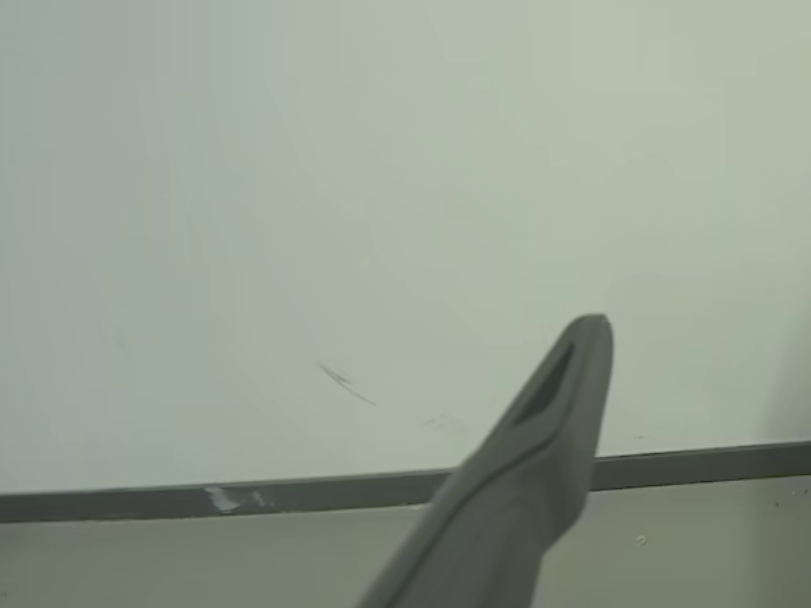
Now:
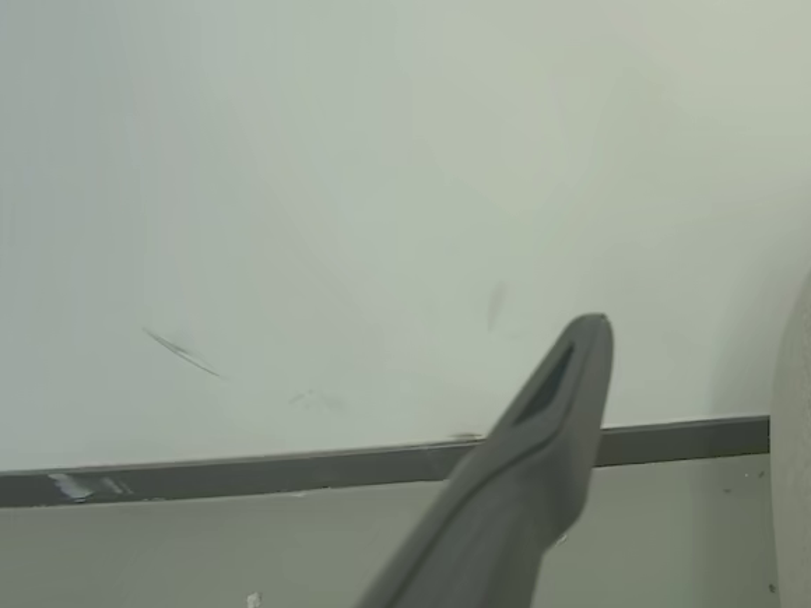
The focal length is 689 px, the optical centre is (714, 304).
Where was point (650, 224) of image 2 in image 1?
[726, 282]
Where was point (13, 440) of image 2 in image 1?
[180, 458]
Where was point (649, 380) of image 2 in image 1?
[707, 408]
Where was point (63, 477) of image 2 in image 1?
[217, 490]
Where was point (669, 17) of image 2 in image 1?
[749, 133]
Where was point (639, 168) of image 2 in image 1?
[721, 239]
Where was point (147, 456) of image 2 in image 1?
[292, 472]
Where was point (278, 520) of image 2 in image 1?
[401, 528]
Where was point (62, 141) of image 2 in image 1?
[287, 216]
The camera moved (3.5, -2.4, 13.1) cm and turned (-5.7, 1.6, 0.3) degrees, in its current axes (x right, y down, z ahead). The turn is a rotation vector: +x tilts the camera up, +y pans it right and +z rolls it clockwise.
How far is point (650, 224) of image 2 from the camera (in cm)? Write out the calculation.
Same point in image 1: (726, 282)
Lens distortion: small
Without the rotation = (726, 282) rotated by (5.7, -1.6, -0.3) degrees = (706, 213)
Disparity in x = 706 − 650 = 56 px
Pixels from centre = 706 − 714 = -8 px
Depth = (focal length × move right − pixels from centre × move ahead) ÷ disparity = (689 × 3.5 − (-8) × 13.1) ÷ 56 = (2411.5 − (-104.8)) ÷ 56 = 2516.3 ÷ 56 = 44.9 cm
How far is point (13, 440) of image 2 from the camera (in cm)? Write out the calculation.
Same point in image 1: (180, 458)
Lens distortion: too large to triangulate
Depth by eye ≈ 58.2 cm
